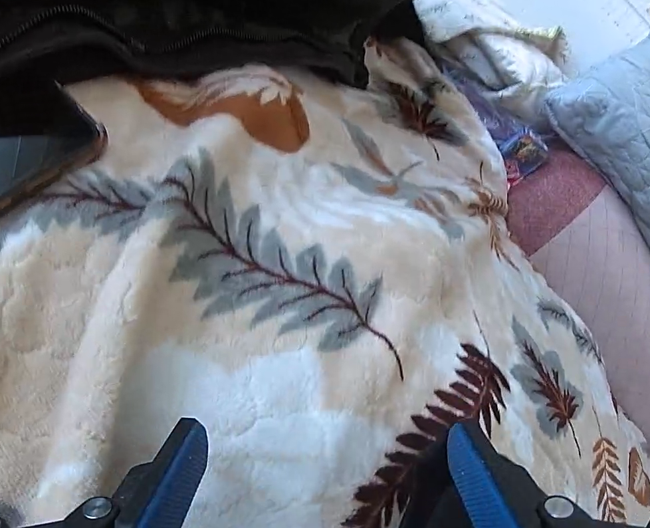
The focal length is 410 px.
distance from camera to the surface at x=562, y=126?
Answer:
about 51.3 cm
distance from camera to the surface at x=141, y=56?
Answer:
about 20.9 cm
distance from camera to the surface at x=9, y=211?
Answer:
about 12.4 cm
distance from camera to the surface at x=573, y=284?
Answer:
about 55.1 cm
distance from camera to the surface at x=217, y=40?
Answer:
about 25.5 cm
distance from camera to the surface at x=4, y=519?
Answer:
about 7.2 cm
